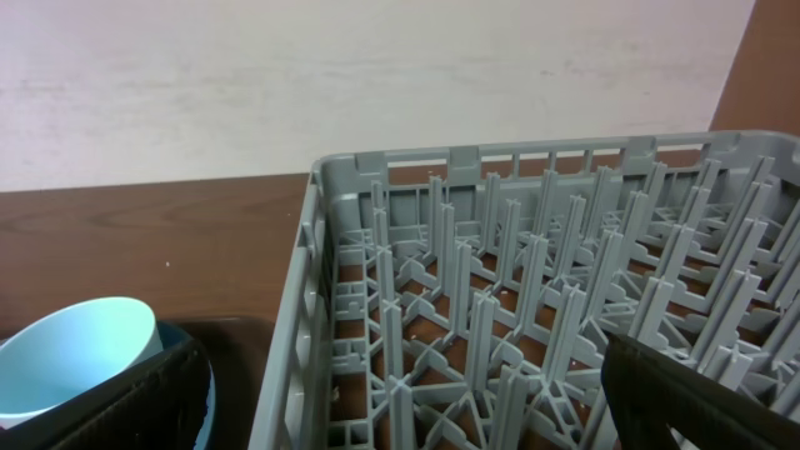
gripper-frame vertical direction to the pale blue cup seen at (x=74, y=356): Down
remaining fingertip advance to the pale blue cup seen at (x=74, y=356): 10.4 cm
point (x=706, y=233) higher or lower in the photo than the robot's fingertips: Higher
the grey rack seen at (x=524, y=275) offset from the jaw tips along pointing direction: 19.6 cm
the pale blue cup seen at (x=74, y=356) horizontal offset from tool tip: Left by 18.4 cm
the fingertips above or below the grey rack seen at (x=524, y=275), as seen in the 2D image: Below
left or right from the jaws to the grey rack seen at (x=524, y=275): Right
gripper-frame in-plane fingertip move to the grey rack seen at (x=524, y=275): Right by 9.7 cm, then down by 9.5 cm
